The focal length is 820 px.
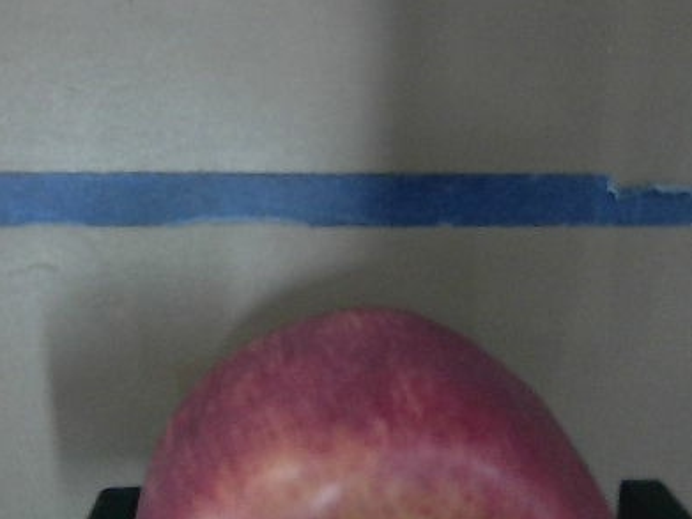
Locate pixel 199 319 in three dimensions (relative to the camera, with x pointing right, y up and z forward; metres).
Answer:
(-0.028, -0.011, 0.155)

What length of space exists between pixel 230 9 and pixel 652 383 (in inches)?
4.21

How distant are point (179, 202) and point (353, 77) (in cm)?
3.9

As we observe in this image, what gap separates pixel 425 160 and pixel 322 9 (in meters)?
0.033

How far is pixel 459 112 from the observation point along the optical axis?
0.149m

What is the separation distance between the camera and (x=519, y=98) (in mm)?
149

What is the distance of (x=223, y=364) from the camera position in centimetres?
14.8

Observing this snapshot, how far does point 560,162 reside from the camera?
0.500 ft

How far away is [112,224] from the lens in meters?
0.149

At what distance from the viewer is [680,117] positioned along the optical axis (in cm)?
15.2

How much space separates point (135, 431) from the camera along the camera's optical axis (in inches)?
6.27

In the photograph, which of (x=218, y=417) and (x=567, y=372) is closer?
(x=218, y=417)

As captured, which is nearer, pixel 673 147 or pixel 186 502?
pixel 186 502

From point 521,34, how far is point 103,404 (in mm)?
104

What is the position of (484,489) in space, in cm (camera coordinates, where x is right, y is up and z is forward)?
(2.0, -3.3, 12.3)

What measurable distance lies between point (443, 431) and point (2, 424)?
86 mm

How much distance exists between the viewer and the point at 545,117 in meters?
0.150

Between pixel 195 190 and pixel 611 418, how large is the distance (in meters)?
0.092

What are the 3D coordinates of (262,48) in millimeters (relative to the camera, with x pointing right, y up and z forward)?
(-15, 37, 144)

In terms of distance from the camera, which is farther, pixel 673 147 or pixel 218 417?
pixel 673 147

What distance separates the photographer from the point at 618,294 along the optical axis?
159 mm
